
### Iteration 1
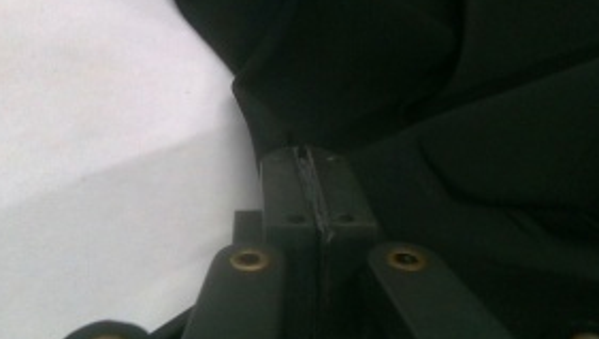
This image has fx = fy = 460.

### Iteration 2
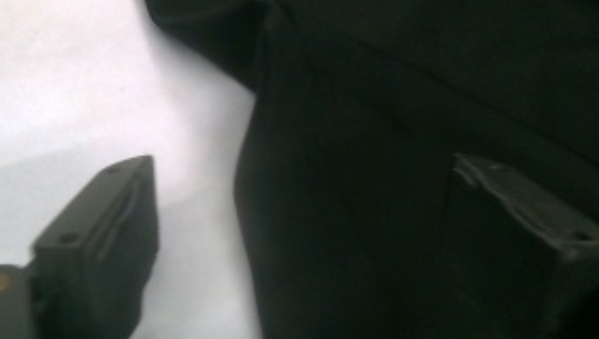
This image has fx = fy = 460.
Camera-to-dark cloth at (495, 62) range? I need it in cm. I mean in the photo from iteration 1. 17.5 centimetres.
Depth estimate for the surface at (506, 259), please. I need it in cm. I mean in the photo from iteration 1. 15.0 centimetres.
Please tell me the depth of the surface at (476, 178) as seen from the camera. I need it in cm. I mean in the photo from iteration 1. 16.0 centimetres.
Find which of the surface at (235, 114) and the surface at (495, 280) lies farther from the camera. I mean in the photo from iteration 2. The surface at (235, 114).
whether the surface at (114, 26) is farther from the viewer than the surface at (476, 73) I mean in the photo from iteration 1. No.
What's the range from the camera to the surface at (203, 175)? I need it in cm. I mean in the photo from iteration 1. 12.8 centimetres.
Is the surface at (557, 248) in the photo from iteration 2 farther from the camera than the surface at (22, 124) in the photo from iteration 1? No.
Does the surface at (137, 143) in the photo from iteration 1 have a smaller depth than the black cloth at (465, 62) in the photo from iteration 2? Yes.
